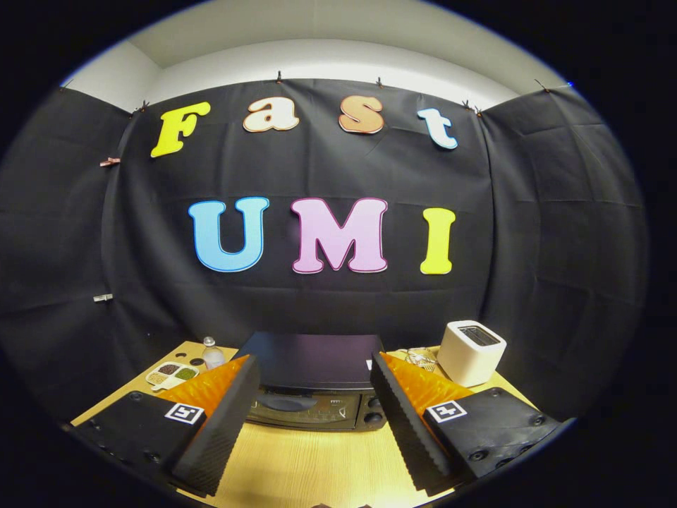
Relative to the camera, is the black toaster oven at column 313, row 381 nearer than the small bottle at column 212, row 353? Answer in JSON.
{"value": true}
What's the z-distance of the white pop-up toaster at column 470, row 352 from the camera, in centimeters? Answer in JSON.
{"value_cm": 48.1}
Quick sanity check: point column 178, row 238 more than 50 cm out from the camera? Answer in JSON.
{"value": true}
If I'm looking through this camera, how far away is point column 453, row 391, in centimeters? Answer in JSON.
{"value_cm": 8.2}
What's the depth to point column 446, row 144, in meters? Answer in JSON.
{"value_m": 0.914}
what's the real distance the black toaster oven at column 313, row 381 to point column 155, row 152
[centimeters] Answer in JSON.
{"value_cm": 122.7}
